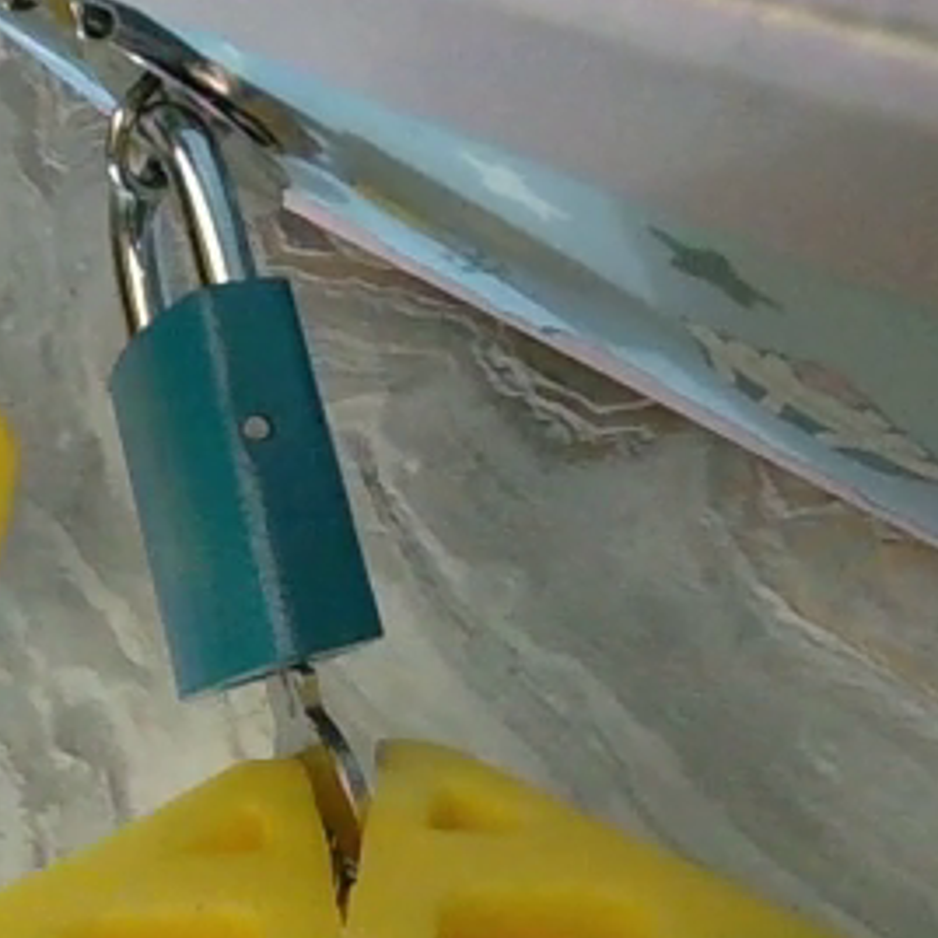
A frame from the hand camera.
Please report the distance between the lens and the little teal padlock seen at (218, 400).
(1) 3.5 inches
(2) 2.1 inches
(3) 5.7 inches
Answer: (1) 3.5 inches
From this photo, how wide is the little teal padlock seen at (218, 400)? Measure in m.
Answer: 0.014 metres
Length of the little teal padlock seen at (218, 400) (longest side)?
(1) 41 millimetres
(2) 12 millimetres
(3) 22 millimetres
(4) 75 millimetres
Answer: (1) 41 millimetres
